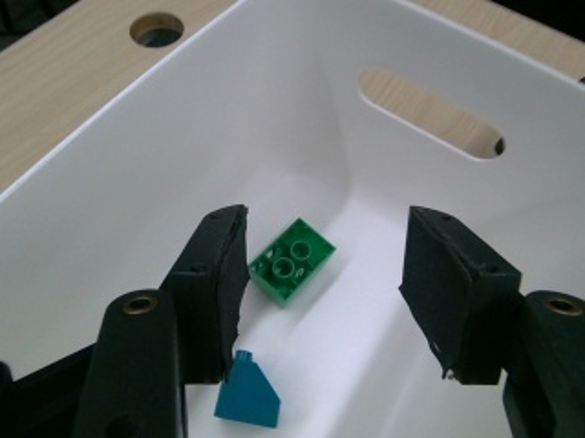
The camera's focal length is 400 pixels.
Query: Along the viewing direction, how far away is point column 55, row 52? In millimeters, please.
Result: ~345 mm.
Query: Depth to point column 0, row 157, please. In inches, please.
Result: ~11.6 in.
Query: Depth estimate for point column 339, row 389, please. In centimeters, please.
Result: ~23.5 cm.
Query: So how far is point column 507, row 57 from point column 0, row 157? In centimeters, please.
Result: ~33.5 cm.
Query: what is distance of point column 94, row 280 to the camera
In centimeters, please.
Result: ~18.3 cm.
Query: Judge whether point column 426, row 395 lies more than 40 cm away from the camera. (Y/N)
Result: N.
